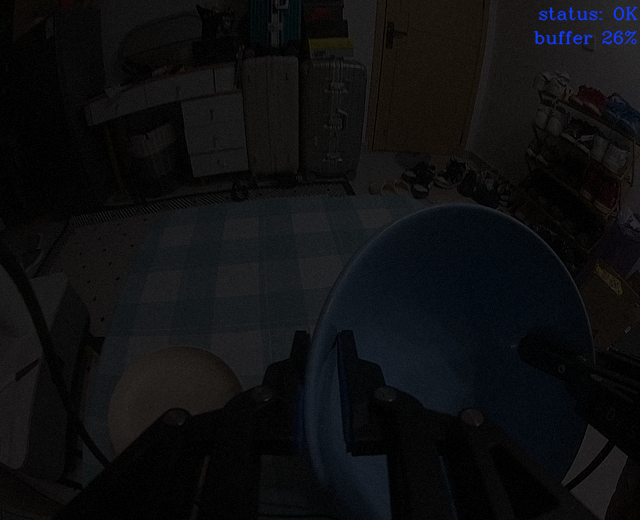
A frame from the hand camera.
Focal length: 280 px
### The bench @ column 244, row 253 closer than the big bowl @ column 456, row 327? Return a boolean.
false

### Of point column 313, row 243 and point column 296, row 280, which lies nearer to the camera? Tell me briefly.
point column 296, row 280

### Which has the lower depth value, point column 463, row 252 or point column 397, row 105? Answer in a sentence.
Point column 463, row 252 is the nearer one.

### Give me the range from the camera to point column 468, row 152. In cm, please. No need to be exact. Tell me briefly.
220 centimeters from the camera.

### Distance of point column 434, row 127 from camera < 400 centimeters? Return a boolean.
true

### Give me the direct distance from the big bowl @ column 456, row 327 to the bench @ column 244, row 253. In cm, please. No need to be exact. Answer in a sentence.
That's roughly 44 centimeters.

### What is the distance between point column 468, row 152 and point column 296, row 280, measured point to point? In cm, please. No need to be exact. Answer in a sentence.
That's roughly 243 centimeters.

